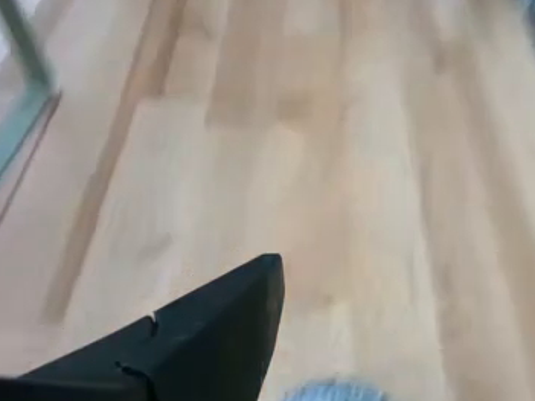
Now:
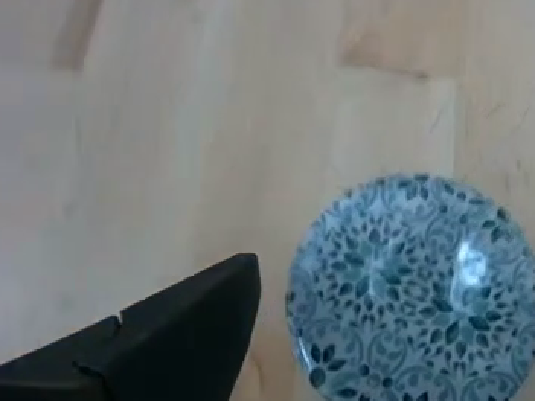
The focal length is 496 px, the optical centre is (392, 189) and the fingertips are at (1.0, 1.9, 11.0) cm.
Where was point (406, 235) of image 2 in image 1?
out of view
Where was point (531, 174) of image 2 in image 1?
[406, 365]
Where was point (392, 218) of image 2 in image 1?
out of view
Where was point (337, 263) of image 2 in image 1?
out of view
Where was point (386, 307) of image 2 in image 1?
out of view
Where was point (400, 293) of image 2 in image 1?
out of view
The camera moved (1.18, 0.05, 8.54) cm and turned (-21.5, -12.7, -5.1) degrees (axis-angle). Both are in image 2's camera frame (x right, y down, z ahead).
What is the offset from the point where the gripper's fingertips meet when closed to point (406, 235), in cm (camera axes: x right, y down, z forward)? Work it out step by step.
Same point in image 1: out of view, so can't triangulate
Depth ≈ 12.6 cm
Right of the camera = (x − centre x) × depth / focal length = (406 − 392) × 12.6 / 496 = 0.4 cm
Down from the camera = (y − centre y) × depth / focal length = (235 − 189) × 12.6 / 496 = 1.2 cm
From the fingertips = (right, down, depth) − fingertips = (0.4, 1.2, 12.6) − (1.0, 1.9, 11.0) = (-0.6, -0.7, 1.6) cm
Between the fingers? no
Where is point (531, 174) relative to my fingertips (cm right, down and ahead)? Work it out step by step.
Same point in image 1: (406, 365)
Lens distortion: small
Without the rotation = (406, 365) rotated by (21.5, 12.7, 5.1) degrees = (508, 179)
Parallax in x = 508 − 531 = -23 px
Pixels from centre = 508 − 392 = 116 px
Depth = (focal length × move right − pixels from centre × move ahead) / parallax = (496 × 1.18 − 116 × 8.54) / (-23) = (585.28 − 990.64) / (-23) = -405.36 / (-23) = 17.6 cm
Right of the camera = (x − centre x) × depth / focal length = (531 − 392) × 17.6 / 496 = 4.9 cm
Down from the camera = (y − centre y) × depth / focal length = (174 − 189) × 17.6 / 496 = -0.5 cm
From the fingertips = (right, down, depth) − fingertips = (4.9, -0.5, 17.6) − (1.0, 1.9, 11.0) = (3.9, -2.4, 6.6) cm
Between the fingers? no
